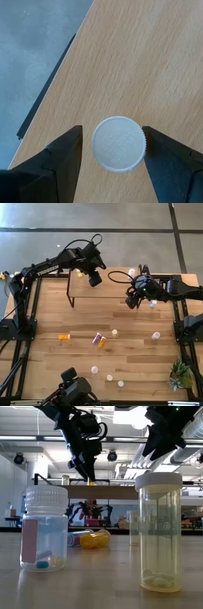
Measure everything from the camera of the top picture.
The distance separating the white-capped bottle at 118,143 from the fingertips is 2.8 centimetres.
